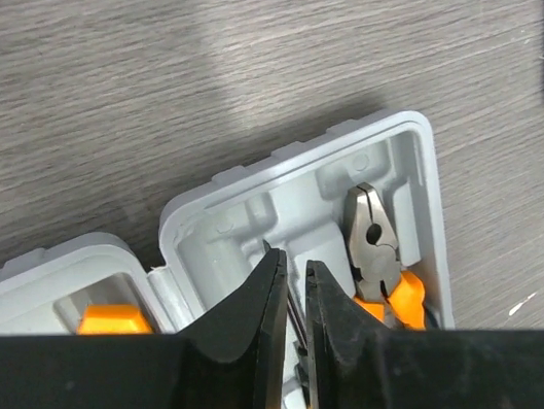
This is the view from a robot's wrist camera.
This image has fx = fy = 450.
Prompt: Estimate depth: the point at (8, 257). Round it.
Response: 16 cm.

Prompt: Which is at less depth: the point at (132, 280) or the point at (273, 239)?
Response: The point at (132, 280).

Prompt: What's the distance from my viewpoint to the point at (294, 328)? Round it.
Response: 21 cm.

Prompt: What distance separates the point at (359, 4) from the camera? Round it.
Response: 18 cm.

Prompt: If you measured straight from the point at (8, 257) to the point at (294, 328) with a ruler, what would you get? Round it.
Response: 12 cm.

Prompt: The point at (28, 286) or the point at (330, 246), farther from camera?
Response: The point at (330, 246).

